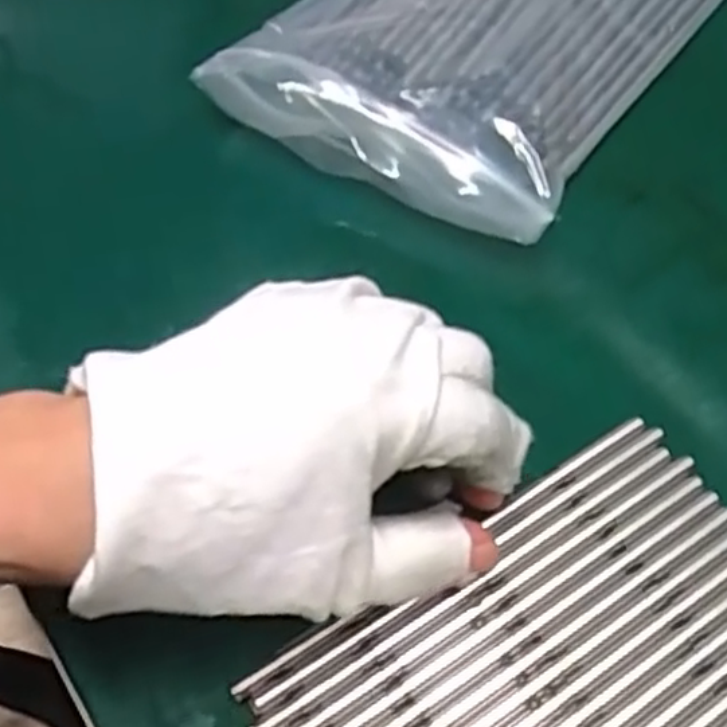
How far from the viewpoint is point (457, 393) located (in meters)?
0.22

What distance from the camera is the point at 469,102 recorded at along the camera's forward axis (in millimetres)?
326

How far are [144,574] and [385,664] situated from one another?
7.1 centimetres

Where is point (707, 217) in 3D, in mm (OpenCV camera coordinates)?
(123, -52, 312)

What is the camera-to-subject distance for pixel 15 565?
207 millimetres

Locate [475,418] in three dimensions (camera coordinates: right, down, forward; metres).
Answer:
(0.027, 0.013, 0.220)

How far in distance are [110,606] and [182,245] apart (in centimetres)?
17.2

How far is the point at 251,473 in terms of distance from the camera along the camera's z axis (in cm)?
19.9

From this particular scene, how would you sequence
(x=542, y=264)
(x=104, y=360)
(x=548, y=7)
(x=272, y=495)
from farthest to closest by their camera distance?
(x=548, y=7) → (x=542, y=264) → (x=104, y=360) → (x=272, y=495)

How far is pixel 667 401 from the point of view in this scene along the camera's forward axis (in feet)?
1.00

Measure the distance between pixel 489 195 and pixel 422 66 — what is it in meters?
0.07

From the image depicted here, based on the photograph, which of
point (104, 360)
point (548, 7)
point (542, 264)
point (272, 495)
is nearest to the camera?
point (272, 495)

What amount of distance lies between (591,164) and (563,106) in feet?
0.08

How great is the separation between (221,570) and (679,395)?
0.17m

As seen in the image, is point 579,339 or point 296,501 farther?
point 579,339

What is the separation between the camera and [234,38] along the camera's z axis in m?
0.34

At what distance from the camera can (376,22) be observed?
0.34 meters

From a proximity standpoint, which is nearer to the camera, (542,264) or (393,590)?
(393,590)

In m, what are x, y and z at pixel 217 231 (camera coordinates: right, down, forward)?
(-0.055, -0.050, 0.346)

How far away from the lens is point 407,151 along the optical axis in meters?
0.30

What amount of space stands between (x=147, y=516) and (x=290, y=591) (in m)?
0.04

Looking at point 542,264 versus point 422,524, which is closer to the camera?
point 422,524

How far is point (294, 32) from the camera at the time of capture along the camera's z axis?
34.4cm
